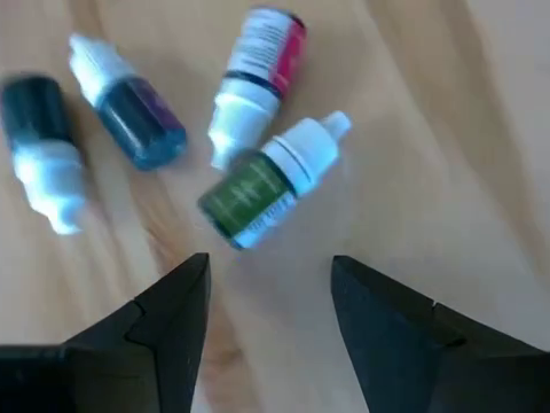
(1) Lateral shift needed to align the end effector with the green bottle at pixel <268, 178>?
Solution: Left by 3 mm
